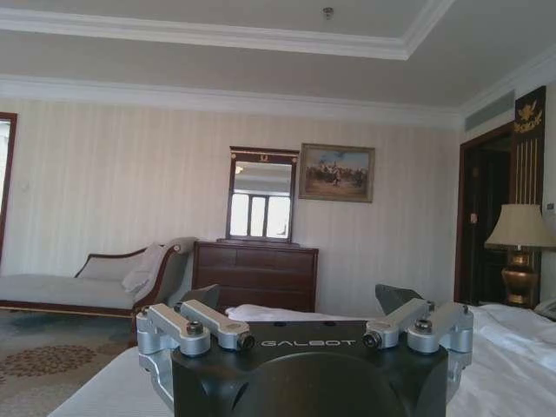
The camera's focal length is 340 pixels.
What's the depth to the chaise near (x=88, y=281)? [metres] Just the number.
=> 3.308
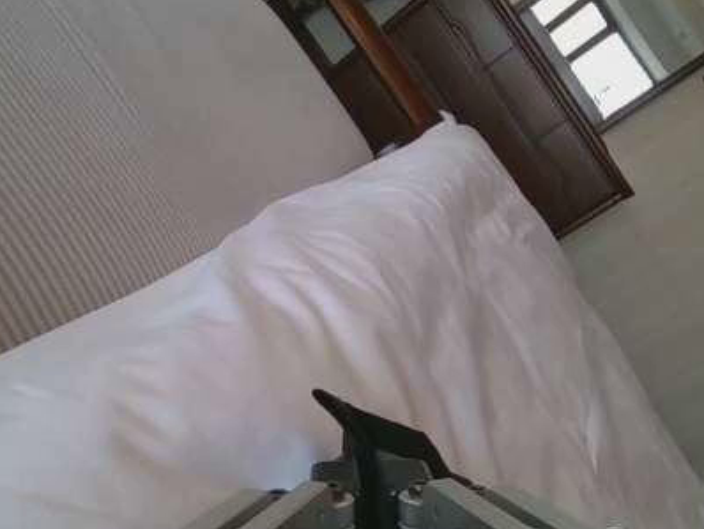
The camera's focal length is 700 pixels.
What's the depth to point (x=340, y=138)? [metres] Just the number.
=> 1.314
